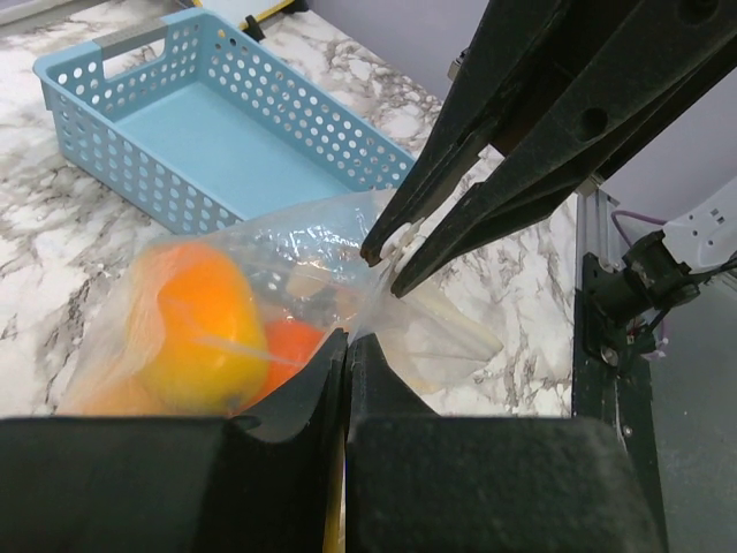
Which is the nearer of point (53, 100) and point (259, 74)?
point (53, 100)

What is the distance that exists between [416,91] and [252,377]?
0.66 m

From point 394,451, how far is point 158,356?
20.2cm

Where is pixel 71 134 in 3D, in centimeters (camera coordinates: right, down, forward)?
(-24.6, -12.1, 36.5)

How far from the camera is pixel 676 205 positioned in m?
0.81

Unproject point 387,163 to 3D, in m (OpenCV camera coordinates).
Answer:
(0.016, -0.129, 0.489)

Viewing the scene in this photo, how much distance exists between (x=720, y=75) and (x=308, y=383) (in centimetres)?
14.4

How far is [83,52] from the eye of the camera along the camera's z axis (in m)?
0.36

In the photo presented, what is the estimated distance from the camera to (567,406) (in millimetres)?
507

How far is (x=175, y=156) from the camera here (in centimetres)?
44.9

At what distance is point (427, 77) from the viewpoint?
784mm

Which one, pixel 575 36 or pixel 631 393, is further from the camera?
pixel 631 393

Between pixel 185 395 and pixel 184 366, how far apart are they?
1.3 centimetres

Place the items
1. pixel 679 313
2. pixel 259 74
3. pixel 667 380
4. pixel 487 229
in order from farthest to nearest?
pixel 679 313 → pixel 667 380 → pixel 259 74 → pixel 487 229

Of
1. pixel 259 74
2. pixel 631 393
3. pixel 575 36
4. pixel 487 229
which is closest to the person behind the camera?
pixel 575 36

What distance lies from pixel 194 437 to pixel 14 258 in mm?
394

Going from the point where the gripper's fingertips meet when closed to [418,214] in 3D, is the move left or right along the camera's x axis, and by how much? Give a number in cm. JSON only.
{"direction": "right", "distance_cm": 2.3}

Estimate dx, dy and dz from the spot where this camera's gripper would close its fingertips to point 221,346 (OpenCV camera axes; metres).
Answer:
(-0.061, 0.010, 0.055)

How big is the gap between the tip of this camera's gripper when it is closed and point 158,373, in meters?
0.11

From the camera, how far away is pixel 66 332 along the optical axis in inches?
12.65

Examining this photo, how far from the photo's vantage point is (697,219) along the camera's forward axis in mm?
485

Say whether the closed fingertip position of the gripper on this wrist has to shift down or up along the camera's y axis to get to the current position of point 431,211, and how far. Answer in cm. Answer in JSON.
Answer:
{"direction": "up", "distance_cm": 4.6}

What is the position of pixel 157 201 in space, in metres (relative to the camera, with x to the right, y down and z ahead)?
(-0.181, -0.069, 0.377)

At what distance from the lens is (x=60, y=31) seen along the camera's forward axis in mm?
474

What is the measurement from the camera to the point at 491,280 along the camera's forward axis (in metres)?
0.57

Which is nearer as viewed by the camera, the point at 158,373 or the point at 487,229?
the point at 487,229

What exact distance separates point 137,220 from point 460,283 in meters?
0.35
